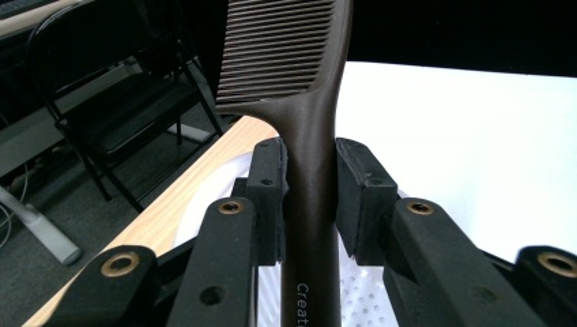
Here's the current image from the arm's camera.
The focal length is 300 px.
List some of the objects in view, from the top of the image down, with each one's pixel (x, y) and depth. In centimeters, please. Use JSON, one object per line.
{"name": "black folding chair", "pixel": [83, 41], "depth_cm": 73.7}
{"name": "white perforated plate", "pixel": [364, 299], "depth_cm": 20.6}

